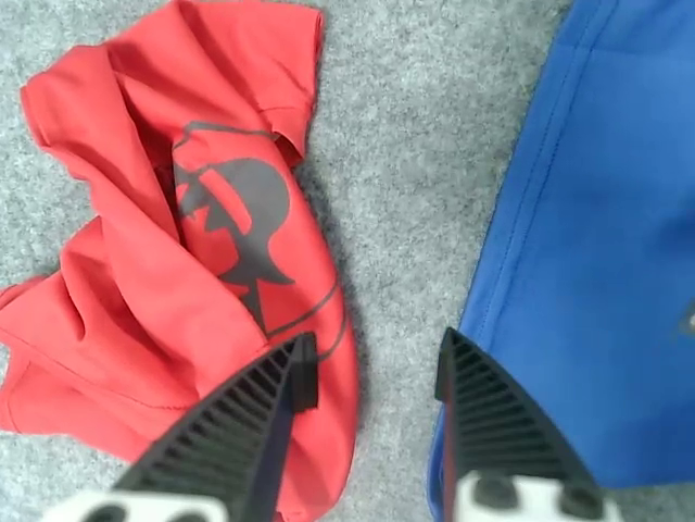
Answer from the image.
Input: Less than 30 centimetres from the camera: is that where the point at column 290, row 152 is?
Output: yep
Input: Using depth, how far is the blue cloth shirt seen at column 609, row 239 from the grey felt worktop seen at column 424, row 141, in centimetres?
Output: about 9.7 centimetres
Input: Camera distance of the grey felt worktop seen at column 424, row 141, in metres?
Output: about 0.233 metres
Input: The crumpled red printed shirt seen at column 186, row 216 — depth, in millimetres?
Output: about 208 millimetres
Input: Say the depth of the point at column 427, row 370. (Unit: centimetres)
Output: about 24.0 centimetres
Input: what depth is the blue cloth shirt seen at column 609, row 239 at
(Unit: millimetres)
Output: about 227 millimetres
